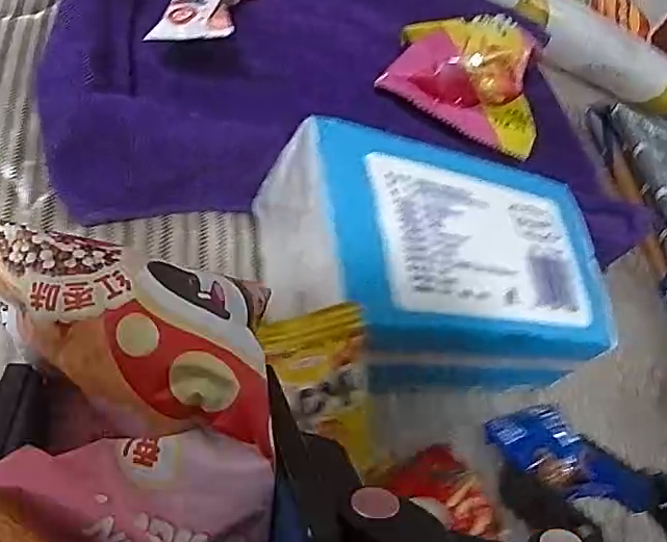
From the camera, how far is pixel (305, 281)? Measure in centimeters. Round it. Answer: Looks like 23 cm.
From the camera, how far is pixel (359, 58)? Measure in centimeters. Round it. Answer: Looks like 38 cm.
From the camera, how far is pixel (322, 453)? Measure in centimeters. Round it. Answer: Looks like 9 cm.
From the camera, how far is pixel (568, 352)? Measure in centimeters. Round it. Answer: Looks like 27 cm.
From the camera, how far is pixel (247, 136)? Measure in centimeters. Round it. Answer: Looks like 25 cm.
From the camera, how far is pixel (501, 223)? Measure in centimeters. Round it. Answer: Looks like 27 cm.
